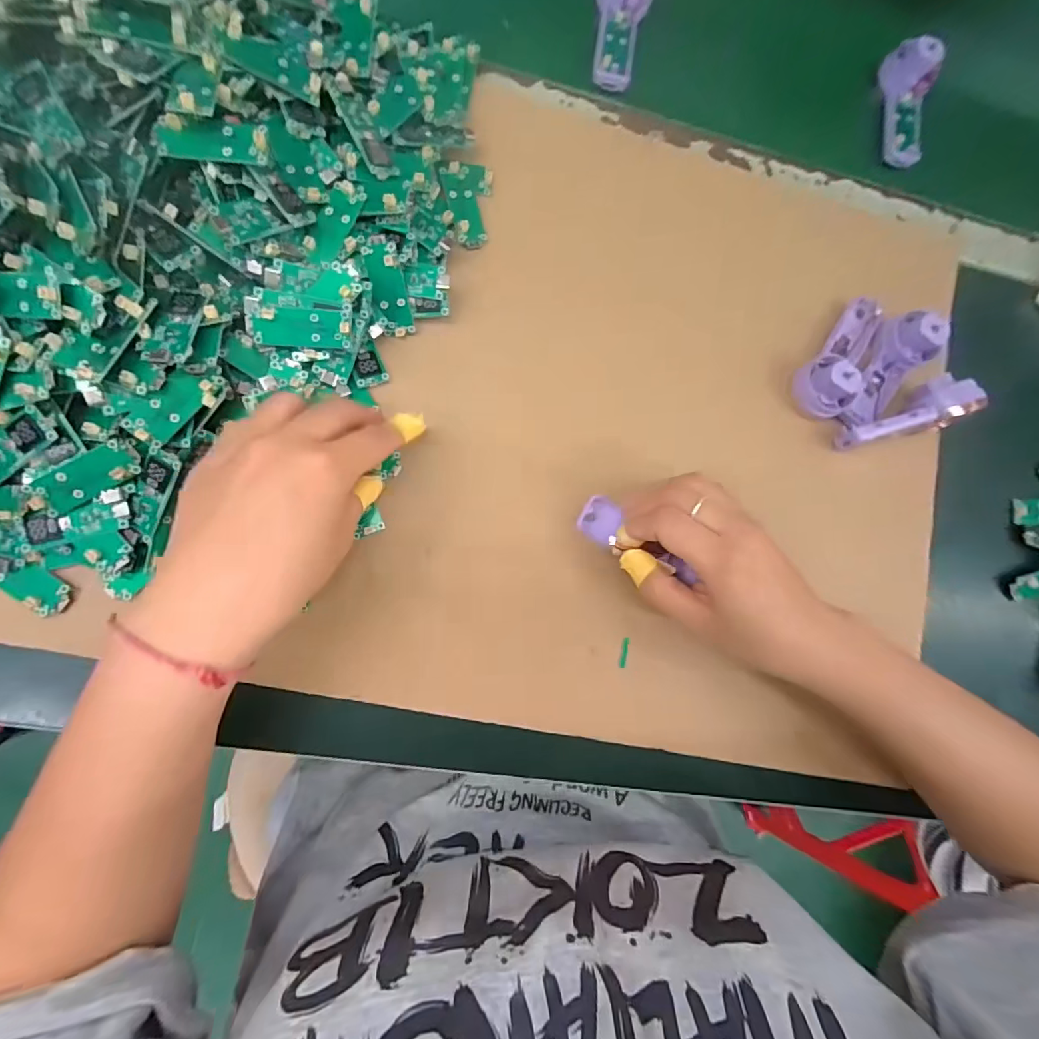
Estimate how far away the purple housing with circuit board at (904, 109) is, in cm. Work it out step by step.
Edge pixels: (922, 34), (890, 167)
Physical size: about 10.4 cm
Size in pixels = sqrt((922 - 890)^2 + (167 - 34)^2) = 137 px
Focal length: about 480 px
Depth = focal length * physical size / size in pixels = 480 * 10.4 / 137 = 36.4 cm
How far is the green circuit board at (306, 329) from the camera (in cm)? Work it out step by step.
Edge pixels: (249, 326), (351, 330)
Physical size: about 5.4 cm
Size in pixels = sqrt((351 - 249)^2 + (330 - 326)^2) = 102 px
Depth = focal length * physical size / size in pixels = 480 * 5.4 / 102 = 25.4 cm
